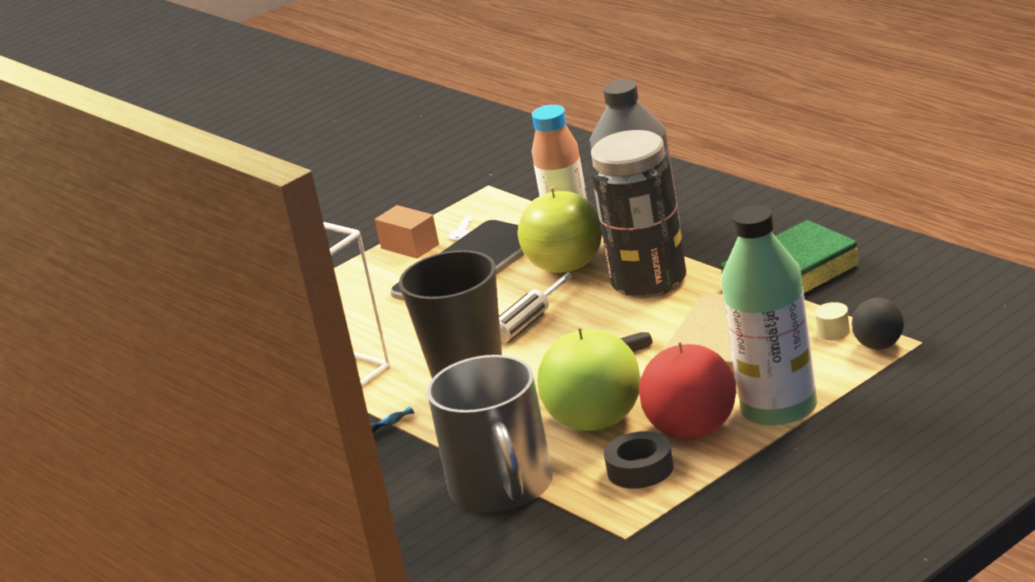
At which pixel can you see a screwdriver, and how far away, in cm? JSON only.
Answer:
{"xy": [526, 310], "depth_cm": 214.9}

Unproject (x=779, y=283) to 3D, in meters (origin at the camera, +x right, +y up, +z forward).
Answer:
(0.203, 0.006, 1.896)

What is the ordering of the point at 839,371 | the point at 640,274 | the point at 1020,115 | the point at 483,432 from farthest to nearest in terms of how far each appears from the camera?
the point at 1020,115 → the point at 640,274 → the point at 839,371 → the point at 483,432

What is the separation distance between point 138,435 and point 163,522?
0.066 m

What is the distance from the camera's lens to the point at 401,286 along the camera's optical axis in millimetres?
2019

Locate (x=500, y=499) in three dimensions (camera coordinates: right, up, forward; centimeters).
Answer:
(-1.4, -16.2, 190.5)

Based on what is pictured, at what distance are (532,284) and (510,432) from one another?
0.366 meters

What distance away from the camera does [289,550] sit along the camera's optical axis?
1.437 m

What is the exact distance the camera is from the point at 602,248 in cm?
226.7

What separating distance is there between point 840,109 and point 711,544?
2241mm

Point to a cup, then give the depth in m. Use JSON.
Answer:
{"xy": [453, 306], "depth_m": 1.994}

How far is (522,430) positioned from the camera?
188.8 centimetres

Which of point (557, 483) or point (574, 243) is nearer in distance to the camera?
point (557, 483)

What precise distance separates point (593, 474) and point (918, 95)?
217.4 cm

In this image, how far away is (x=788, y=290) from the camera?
190.1 cm

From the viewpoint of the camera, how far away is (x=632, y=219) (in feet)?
6.977

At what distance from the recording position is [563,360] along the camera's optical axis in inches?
77.00

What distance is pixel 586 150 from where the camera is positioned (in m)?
2.462
